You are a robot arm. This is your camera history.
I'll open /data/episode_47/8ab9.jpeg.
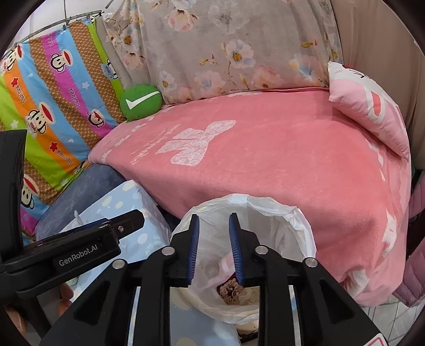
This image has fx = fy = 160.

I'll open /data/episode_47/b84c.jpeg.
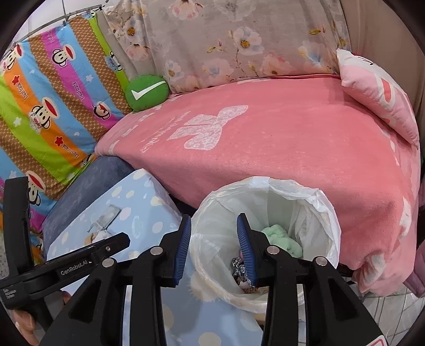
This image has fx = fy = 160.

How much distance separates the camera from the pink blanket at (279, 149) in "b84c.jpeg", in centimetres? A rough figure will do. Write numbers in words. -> Thirty-four centimetres.
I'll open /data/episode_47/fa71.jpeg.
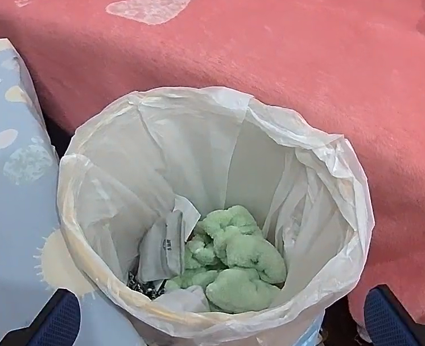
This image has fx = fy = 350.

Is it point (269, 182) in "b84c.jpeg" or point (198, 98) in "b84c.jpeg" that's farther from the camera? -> Point (198, 98) in "b84c.jpeg".
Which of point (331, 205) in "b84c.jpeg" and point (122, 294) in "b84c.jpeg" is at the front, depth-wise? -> Point (122, 294) in "b84c.jpeg".
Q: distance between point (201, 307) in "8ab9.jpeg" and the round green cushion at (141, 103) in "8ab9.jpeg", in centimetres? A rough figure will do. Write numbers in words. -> One hundred thirty-two centimetres.
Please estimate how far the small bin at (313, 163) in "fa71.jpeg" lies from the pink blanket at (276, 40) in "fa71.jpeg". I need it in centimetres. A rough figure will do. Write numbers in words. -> Eighteen centimetres.
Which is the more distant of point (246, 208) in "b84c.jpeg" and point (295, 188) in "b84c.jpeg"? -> Point (246, 208) in "b84c.jpeg".
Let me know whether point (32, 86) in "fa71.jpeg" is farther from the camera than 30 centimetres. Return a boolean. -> True
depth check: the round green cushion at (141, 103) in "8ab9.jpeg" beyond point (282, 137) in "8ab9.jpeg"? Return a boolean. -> True
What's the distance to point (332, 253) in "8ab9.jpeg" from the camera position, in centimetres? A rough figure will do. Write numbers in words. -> Twenty-seven centimetres.
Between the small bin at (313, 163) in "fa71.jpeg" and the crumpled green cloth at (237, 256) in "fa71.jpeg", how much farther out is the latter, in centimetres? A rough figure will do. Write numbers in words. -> Seven centimetres.
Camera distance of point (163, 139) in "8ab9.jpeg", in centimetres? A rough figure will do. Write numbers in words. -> Sixty-seven centimetres.
